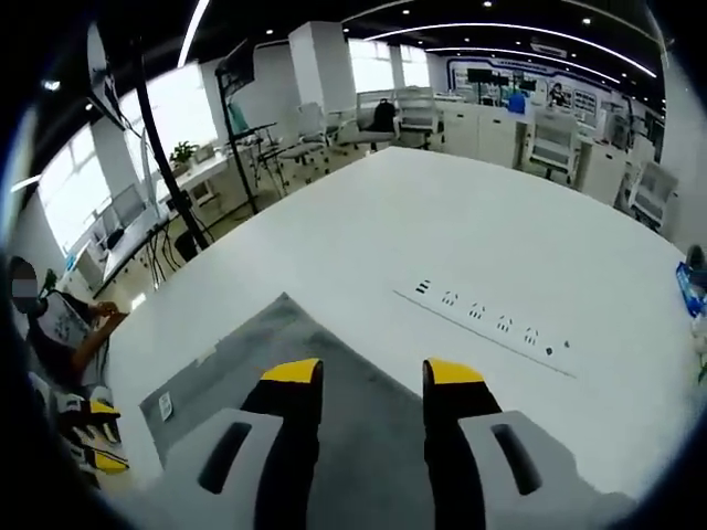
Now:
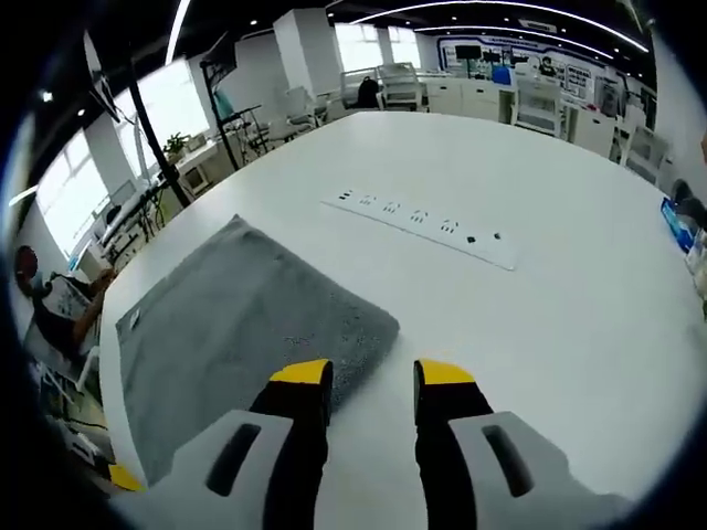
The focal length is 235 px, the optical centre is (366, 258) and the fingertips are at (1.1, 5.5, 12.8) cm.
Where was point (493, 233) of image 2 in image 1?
[563, 341]
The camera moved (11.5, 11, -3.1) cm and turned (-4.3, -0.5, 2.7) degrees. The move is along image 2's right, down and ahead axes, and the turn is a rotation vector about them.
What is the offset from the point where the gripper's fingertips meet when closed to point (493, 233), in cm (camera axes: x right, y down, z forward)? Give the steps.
Same point in image 1: (563, 341)
Lens distortion: too large to triangulate
Depth by eye: about 24.8 cm
Right of the camera: about 15.0 cm
Down from the camera: about -2.9 cm
From the fingertips = (right, down, depth) - fingertips = (15.0, -2.9, 24.8) - (1.1, 5.5, 12.8) = (13.9, -8.4, 12.0) cm
Would the fingertips close on that exact spot? no
